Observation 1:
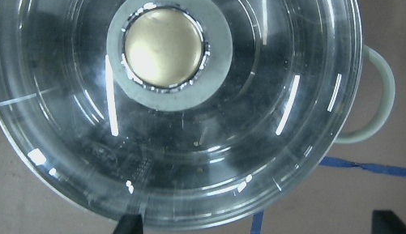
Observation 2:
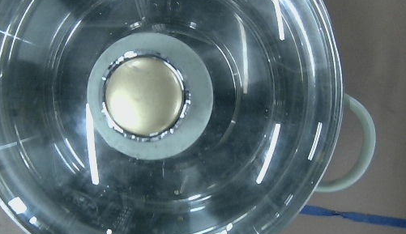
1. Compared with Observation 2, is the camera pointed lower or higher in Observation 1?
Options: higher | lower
lower
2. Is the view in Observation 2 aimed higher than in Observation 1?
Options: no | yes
yes
